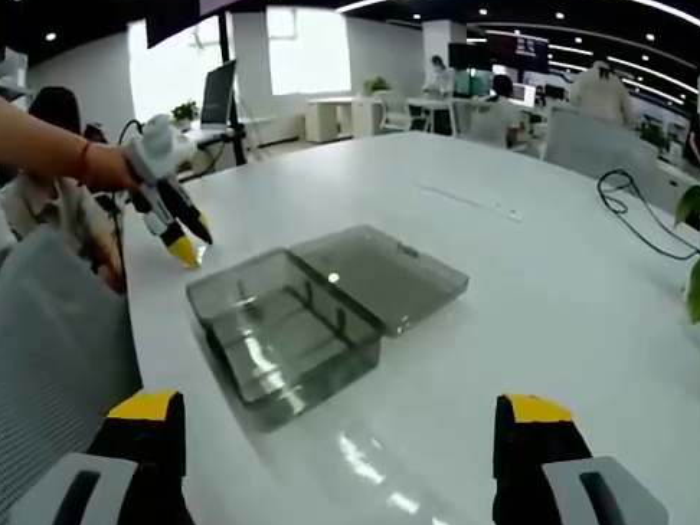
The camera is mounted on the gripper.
What's the z-distance of the box seen at (x=284, y=331) from the camera? Use a full sentence. -> Relative to the camera, the box seen at (x=284, y=331) sits at a depth of 11.0 inches.
How far away from the viewer does the point at (x=362, y=390) sit? Use a full sentence. -> In camera coordinates, the point at (x=362, y=390) has a depth of 8.8 inches.
What's the distance from my viewpoint to the point at (x=344, y=368)? Use a full sentence. -> In camera coordinates, the point at (x=344, y=368) has a depth of 8.2 inches.
Please tell me whether the point at (x=404, y=376) or the point at (x=303, y=91) is farther from the camera. Use a full sentence. -> Measured from the camera, the farther of the point at (x=404, y=376) and the point at (x=303, y=91) is the point at (x=303, y=91).
Let me know the depth of the point at (x=173, y=317). Use a full sentence. -> The z-distance from the camera to the point at (x=173, y=317) is 11.7 inches.
What distance separates the point at (x=432, y=406) from the camera? Use a full sentence. -> The camera sees the point at (x=432, y=406) at a depth of 8.1 inches.
